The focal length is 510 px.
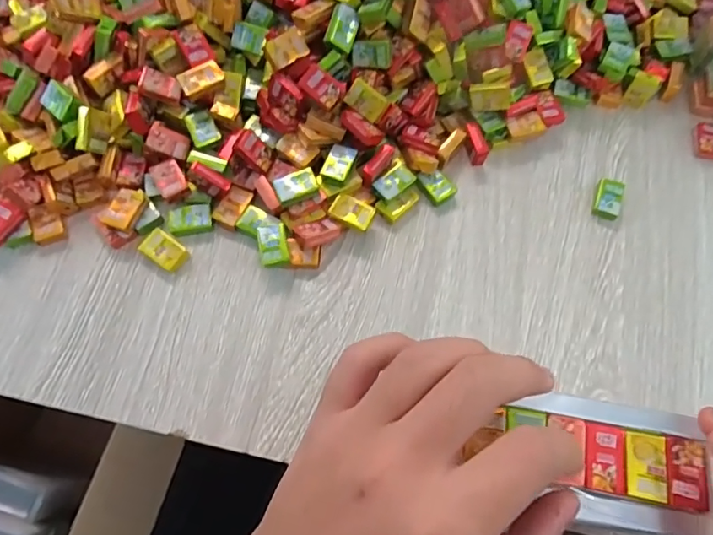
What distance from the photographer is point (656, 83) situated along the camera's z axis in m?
0.344

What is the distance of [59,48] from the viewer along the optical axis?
0.335 m

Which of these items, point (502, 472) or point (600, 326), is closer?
point (502, 472)

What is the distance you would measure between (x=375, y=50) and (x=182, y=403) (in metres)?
0.241

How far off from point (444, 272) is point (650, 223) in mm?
146

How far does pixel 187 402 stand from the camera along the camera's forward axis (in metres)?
0.297

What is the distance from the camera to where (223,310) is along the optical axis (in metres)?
0.316

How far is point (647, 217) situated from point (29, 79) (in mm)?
411

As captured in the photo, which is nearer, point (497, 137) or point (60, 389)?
point (60, 389)

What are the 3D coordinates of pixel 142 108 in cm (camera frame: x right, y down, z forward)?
(-13.4, -10.0, 32.6)

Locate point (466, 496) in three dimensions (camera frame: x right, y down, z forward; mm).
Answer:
(34, 71, 161)

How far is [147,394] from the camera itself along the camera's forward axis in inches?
11.75

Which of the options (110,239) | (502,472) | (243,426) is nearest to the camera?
(502,472)

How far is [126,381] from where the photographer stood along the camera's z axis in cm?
30.1

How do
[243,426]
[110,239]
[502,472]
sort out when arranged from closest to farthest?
[502,472] < [243,426] < [110,239]

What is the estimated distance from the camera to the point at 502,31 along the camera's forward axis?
0.324m

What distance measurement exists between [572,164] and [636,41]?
11.4 centimetres

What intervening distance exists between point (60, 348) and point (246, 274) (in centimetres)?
11.2

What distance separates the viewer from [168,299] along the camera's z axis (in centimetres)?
31.9

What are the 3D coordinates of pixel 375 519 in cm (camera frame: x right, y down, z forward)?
(0.6, 8.0, 16.7)

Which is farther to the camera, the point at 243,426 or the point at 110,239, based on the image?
the point at 110,239

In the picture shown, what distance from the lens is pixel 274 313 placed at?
0.314 meters

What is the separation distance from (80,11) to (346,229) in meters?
0.213
